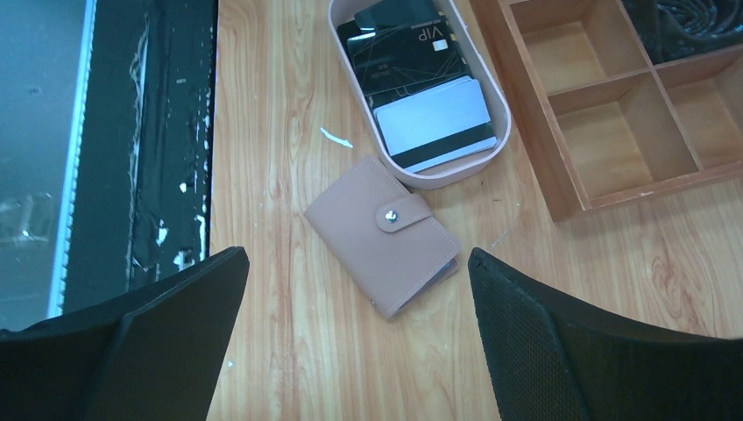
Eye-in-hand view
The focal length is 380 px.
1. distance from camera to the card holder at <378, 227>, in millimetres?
290mm.
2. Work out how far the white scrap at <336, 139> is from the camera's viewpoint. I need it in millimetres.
330mm.
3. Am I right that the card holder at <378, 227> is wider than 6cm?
Yes.
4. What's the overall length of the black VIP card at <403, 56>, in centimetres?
8.7cm.
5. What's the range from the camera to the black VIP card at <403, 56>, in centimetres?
31.2cm.
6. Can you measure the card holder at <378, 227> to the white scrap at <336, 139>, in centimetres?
9.1cm.
